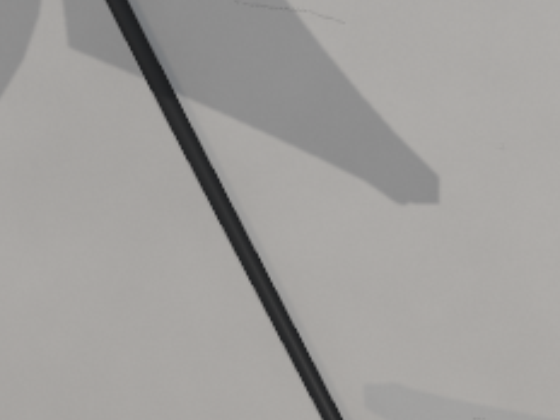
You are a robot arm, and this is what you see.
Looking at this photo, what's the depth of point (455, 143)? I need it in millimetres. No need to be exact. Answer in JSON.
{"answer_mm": 165}

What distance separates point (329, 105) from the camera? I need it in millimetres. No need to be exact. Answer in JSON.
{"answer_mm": 168}

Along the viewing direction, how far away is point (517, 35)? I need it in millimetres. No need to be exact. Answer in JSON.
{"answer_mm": 156}

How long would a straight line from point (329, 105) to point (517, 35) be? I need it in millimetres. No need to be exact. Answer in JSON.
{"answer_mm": 37}

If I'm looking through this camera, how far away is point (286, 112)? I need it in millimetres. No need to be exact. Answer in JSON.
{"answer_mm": 170}

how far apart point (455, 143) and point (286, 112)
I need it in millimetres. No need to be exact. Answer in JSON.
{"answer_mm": 32}

